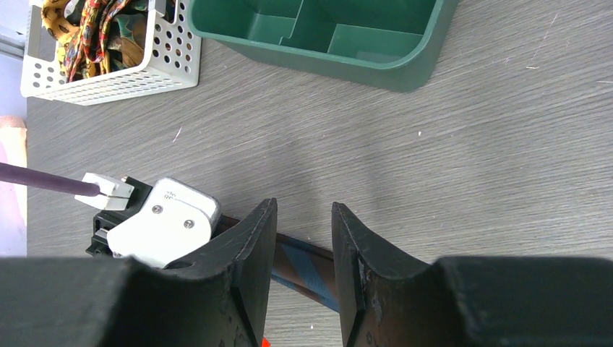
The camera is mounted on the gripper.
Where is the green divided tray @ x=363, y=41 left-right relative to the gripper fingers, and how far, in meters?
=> right by 0.056 meters
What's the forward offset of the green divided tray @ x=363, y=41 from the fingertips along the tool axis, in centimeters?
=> 21.3 centimeters
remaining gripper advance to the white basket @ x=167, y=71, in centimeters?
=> 23.8 centimeters
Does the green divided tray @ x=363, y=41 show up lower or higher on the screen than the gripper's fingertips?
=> higher
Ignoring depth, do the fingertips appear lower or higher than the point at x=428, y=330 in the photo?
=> higher
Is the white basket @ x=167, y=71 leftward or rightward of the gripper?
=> left
